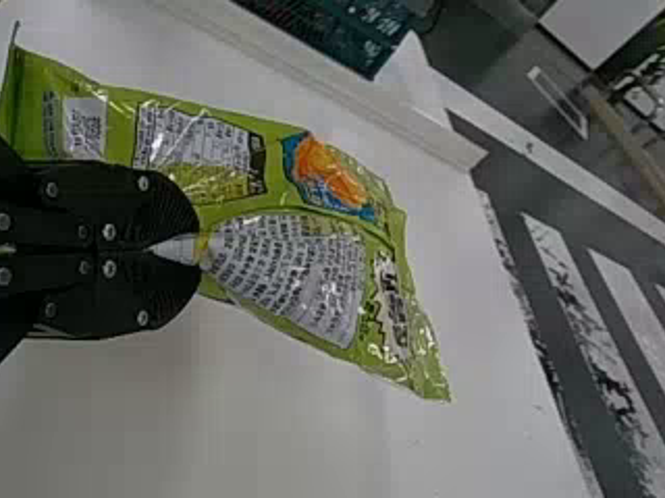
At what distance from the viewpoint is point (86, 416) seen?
9.47 inches

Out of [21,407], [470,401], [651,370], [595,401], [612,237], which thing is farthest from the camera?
[612,237]

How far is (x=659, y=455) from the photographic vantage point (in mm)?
2087

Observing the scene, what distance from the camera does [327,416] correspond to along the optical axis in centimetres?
32.0

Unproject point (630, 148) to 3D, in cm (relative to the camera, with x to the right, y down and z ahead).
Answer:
(444.0, -150.3, 659.1)

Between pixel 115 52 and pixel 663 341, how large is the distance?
142.10 inches

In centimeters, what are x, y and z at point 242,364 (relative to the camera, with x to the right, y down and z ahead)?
(-6.1, 7.8, 30.8)

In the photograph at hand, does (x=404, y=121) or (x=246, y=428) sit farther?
(x=404, y=121)

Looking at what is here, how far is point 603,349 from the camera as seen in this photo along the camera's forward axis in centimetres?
239.3

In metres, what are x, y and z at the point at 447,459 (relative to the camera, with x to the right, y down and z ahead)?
(0.091, 0.167, 0.354)

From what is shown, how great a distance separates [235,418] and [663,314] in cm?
394.5

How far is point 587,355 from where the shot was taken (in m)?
2.253

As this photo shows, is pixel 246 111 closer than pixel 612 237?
Yes

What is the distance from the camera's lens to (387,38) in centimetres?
63.9

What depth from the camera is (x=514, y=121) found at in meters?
4.091

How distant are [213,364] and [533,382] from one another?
0.349 m

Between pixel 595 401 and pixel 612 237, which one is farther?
pixel 612 237

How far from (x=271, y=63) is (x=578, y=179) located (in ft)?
14.210

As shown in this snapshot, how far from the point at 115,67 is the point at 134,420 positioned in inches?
12.56

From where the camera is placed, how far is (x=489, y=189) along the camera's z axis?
2.784 meters

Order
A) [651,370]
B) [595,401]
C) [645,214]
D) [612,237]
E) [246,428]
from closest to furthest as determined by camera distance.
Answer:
[246,428] → [595,401] → [651,370] → [612,237] → [645,214]

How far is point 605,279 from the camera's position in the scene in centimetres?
302.0

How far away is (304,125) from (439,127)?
235mm
